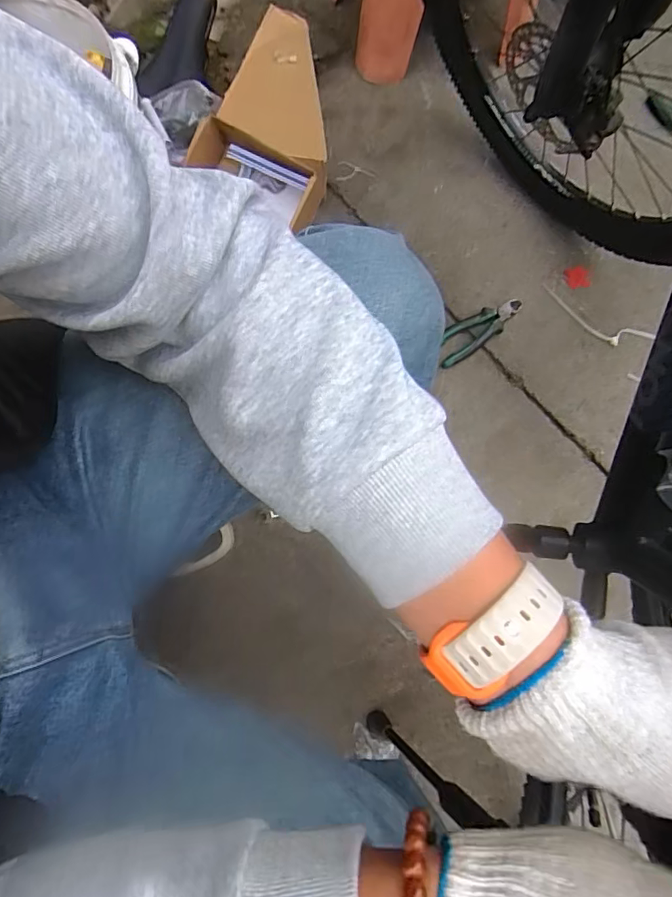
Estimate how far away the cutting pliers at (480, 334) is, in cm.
77.0
